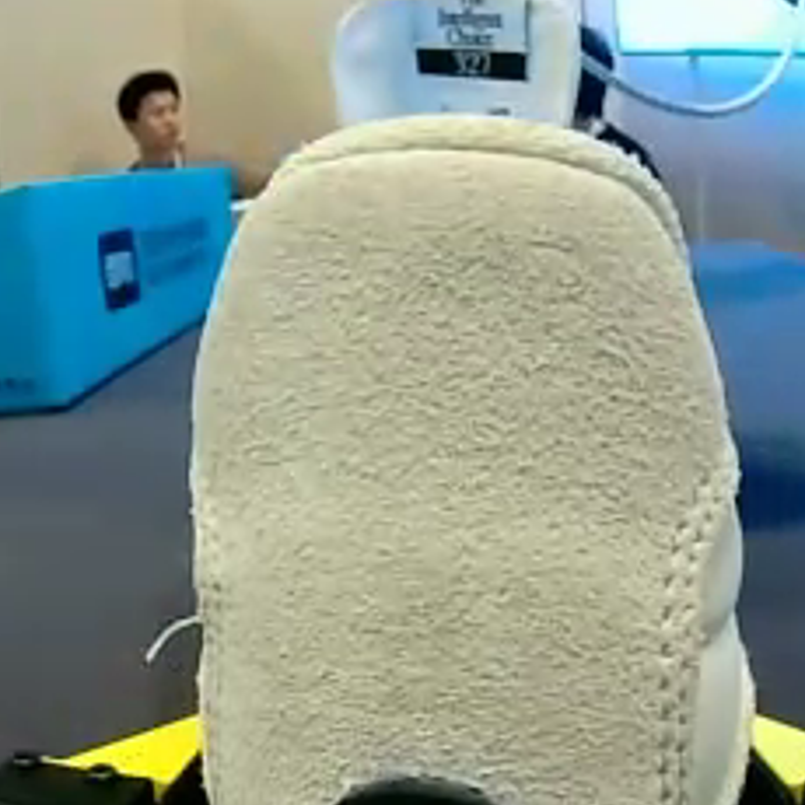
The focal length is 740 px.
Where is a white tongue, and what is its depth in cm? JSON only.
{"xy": [470, 463], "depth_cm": 7.2}
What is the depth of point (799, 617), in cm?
19.1
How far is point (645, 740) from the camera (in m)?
0.07
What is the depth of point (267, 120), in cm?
236.6
